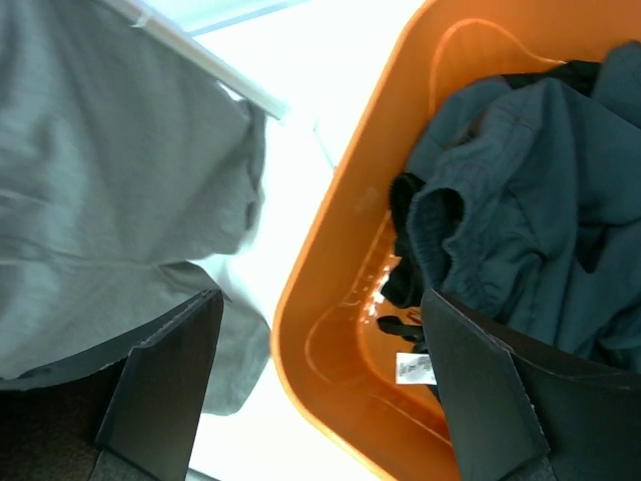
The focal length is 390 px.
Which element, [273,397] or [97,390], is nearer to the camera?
[97,390]

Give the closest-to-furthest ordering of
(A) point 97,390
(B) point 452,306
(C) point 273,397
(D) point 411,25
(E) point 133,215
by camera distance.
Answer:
(A) point 97,390 → (B) point 452,306 → (D) point 411,25 → (E) point 133,215 → (C) point 273,397

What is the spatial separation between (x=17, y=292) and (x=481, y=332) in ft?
1.12

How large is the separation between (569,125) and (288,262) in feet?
1.16

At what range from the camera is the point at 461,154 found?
25.7cm

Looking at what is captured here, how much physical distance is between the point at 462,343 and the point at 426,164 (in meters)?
0.28

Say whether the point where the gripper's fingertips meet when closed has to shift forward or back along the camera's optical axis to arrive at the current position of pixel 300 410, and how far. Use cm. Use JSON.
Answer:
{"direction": "forward", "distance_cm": 15.6}

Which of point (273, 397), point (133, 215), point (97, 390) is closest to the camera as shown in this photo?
point (97, 390)

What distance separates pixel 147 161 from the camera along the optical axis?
1.204ft

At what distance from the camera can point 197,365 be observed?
0.12m

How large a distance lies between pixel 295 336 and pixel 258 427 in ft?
0.79

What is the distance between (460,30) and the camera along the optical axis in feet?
1.13

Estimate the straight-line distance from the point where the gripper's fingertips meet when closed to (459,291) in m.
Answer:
0.16

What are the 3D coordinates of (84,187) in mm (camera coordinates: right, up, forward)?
(-199, 47, 322)

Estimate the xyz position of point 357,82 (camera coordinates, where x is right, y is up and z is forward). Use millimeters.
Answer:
(44, 219, 529)

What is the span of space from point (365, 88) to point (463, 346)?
0.48 meters

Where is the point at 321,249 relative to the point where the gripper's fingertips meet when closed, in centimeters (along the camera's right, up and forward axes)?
(-0.1, 1.6, 19.1)

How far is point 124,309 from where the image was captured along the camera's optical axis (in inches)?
14.99

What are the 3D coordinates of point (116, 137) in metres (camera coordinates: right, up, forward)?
(-0.181, 0.093, 0.340)

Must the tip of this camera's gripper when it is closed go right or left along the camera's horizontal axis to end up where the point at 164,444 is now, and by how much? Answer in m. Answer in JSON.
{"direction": "left", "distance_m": 0.038}

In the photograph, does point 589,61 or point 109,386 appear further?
point 589,61

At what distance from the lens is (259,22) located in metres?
0.64

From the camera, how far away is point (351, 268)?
1.304ft

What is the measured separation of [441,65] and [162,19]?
0.856ft

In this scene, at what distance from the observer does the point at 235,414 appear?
1.750 ft

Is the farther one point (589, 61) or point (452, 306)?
point (589, 61)

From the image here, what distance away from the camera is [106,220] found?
342 millimetres
